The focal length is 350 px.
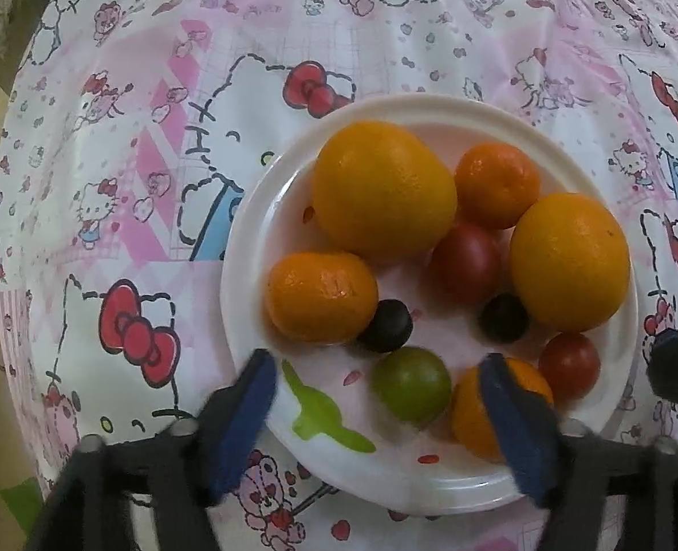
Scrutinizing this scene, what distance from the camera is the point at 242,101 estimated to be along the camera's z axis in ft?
0.591

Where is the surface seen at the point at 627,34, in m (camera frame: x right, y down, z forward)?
(0.276, -0.239, 0.194)

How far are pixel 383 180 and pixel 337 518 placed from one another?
0.140 m

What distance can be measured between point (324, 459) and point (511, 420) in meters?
0.071

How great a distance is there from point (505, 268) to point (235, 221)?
12.4 centimetres

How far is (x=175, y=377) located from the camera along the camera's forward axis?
5.16 inches

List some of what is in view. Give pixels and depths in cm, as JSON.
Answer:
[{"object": "green fruit", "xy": [412, 383], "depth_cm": 13.3}, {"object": "plate", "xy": [249, 220], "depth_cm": 14.7}]

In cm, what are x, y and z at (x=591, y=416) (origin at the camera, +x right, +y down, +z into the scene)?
(11.2, 6.6, 12.1)

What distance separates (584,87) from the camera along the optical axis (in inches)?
7.37

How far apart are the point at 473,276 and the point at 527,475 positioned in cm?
9.1

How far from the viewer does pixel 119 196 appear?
14.9 centimetres

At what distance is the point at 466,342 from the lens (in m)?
0.155

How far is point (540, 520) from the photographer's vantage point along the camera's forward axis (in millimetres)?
126

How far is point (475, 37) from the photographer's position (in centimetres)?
18.8

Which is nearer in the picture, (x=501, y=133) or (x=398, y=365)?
(x=398, y=365)

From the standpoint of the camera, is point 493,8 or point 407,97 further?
point 493,8

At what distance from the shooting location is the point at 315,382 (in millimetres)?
143

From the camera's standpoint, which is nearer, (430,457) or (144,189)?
(430,457)
